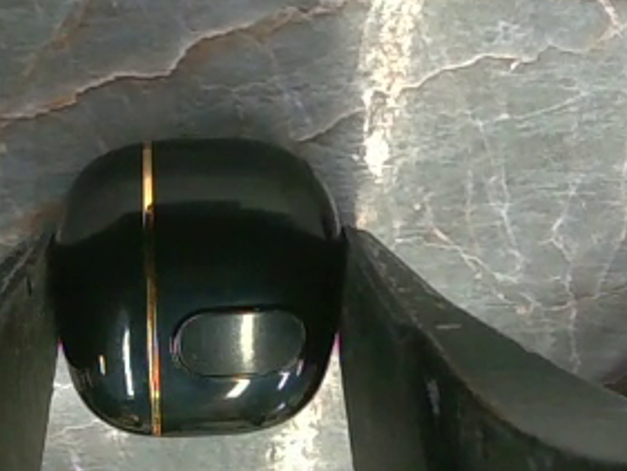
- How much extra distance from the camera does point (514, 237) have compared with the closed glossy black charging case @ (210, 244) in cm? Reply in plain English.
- 3 centimetres behind.
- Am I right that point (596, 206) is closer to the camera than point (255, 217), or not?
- nope
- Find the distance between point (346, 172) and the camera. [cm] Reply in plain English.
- Approximately 15 centimetres.
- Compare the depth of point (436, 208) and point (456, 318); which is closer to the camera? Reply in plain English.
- Point (456, 318) is closer.
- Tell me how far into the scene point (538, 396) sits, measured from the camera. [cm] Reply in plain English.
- Close to 9 centimetres.
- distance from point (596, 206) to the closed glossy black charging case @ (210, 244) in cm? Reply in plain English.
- approx 7 centimetres
